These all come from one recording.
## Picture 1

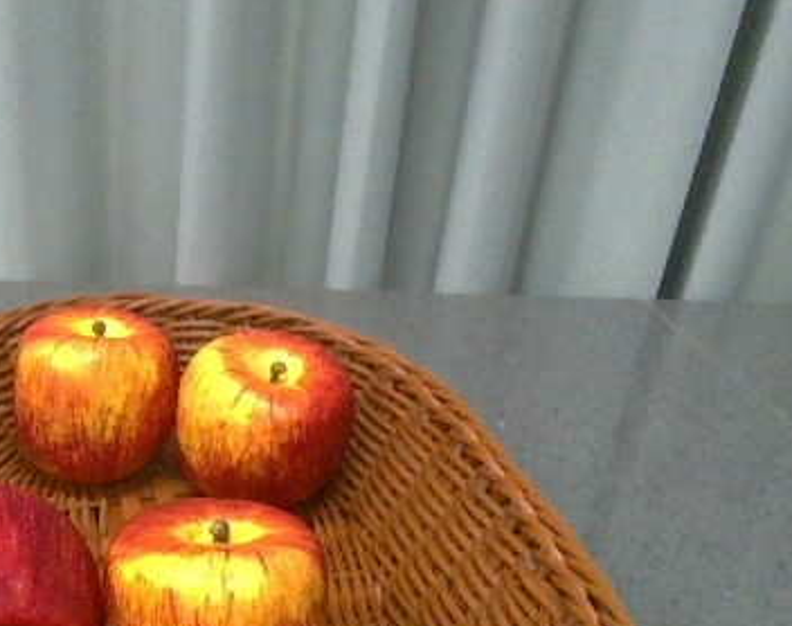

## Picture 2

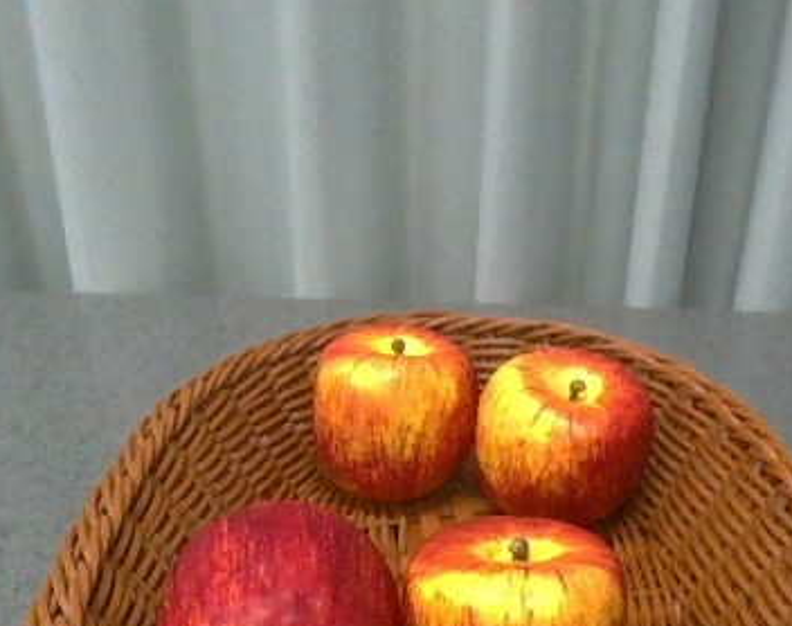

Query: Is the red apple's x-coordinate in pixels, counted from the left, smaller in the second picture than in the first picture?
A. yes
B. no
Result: B.
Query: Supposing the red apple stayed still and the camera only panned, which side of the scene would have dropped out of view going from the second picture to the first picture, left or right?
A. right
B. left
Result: B.
